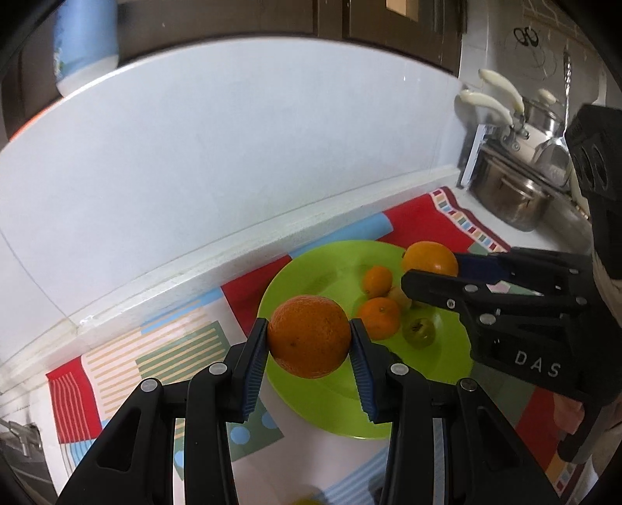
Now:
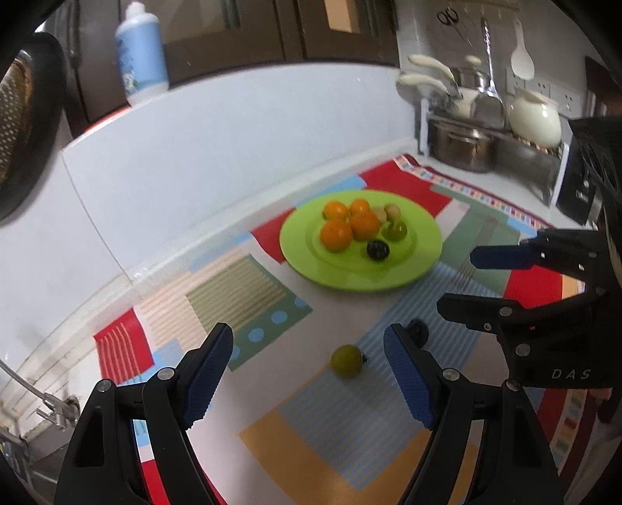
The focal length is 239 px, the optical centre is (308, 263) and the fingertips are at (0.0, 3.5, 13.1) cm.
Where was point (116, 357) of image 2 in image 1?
[67, 405]
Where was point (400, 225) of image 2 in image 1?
[426, 334]
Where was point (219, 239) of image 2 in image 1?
[181, 292]
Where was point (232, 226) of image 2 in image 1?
[200, 276]
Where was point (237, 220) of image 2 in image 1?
[207, 268]
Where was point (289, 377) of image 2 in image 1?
out of view
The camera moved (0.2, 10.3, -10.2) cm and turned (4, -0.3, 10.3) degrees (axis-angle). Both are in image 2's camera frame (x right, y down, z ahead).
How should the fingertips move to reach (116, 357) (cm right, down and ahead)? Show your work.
Same point in image 1: (67, 405)
Lens distortion: too large to triangulate
Estimated depth ≈ 20.9 cm
Right of the camera ≈ -23.9 cm
Down from the camera ≈ 11.8 cm
Offset = (right, down, depth) - fingertips = (-23.9, 11.8, 20.9) - (0.0, 3.5, 13.1) = (-23.9, 8.3, 7.8) cm
Would the fingertips close on that exact spot? no
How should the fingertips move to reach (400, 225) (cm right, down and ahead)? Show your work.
Same point in image 1: (426, 334)
Lens distortion: large, but it has little effect on this depth
Without the rotation = (426, 334) rotated by (-4, 0.3, -10.3) degrees = (443, 330)
Disparity in y = 330 - 225 = 105 px
Pixels from centre = 330 - 263 = 67 px
Depth = (focal length × move down - pixels from centre × move ahead) / disparity = (239 × 10.3 - 67 × (-10.2)) / 105 = (2461.7 - (-683.4)) / 105 = 3145.1 / 105 = 30.0 cm
Right of the camera ≈ 12.2 cm
Down from the camera ≈ -5.1 cm
Offset = (right, down, depth) - fingertips = (12.2, -5.1, 30.0) - (0.0, 3.5, 13.1) = (12.2, -8.6, 16.9) cm
Would the fingertips close on that exact spot? no
